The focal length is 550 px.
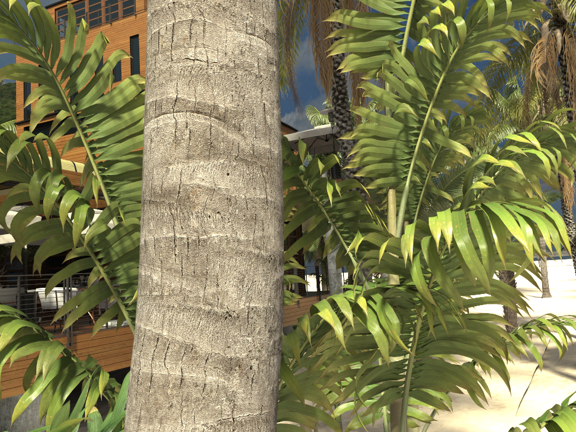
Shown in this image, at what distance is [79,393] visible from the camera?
12734 millimetres

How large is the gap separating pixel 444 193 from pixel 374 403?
11.2 feet

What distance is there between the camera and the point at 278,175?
1501 millimetres

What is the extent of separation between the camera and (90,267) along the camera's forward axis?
2927 millimetres

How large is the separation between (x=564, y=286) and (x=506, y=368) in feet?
172

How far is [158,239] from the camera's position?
1391mm

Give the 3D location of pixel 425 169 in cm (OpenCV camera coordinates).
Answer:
(133, -45, 528)

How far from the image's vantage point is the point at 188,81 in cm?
142

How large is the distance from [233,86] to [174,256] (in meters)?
0.47

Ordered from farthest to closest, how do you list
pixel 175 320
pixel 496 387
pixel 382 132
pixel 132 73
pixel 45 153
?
pixel 132 73
pixel 496 387
pixel 382 132
pixel 45 153
pixel 175 320

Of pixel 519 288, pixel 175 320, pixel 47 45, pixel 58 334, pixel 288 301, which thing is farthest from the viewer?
pixel 519 288

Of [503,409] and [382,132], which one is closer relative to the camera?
[382,132]

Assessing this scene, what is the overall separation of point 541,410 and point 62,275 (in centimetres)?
957

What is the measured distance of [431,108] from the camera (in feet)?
10.7

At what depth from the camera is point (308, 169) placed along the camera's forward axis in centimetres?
303

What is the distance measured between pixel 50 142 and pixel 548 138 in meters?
2.89

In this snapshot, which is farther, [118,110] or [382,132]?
[382,132]

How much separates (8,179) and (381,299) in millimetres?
1962

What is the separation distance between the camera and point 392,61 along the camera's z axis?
319cm

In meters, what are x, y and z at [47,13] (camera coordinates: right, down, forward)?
(-1.12, -0.94, 2.51)

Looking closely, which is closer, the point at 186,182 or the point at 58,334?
the point at 186,182

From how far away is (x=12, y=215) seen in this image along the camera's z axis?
25.9 feet

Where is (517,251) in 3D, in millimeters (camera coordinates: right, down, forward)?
(999, 155, 2387)
